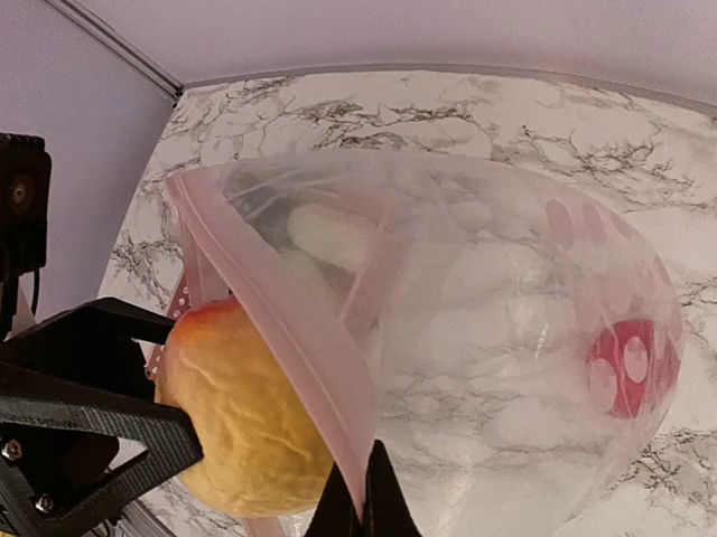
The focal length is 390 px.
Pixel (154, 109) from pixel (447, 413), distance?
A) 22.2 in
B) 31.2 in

B) 31.2 in

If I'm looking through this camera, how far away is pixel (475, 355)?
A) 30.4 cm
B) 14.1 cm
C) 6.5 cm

A) 30.4 cm

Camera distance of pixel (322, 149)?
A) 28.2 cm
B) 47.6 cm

B) 47.6 cm

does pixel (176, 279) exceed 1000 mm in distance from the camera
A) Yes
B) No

B) No

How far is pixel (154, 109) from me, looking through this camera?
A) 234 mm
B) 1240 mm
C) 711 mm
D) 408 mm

C) 711 mm

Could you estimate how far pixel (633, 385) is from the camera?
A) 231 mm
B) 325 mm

A) 231 mm

